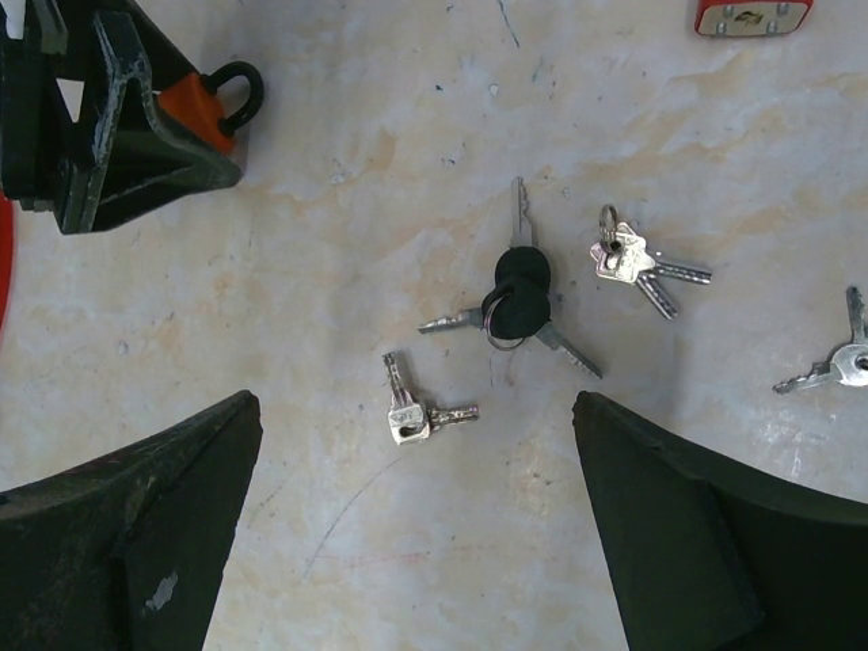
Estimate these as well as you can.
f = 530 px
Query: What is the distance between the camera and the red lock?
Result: About 183 millimetres
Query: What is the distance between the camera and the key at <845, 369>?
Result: About 178 millimetres
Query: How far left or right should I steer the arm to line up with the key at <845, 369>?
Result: Right: 144 millimetres
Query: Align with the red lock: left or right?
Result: Right
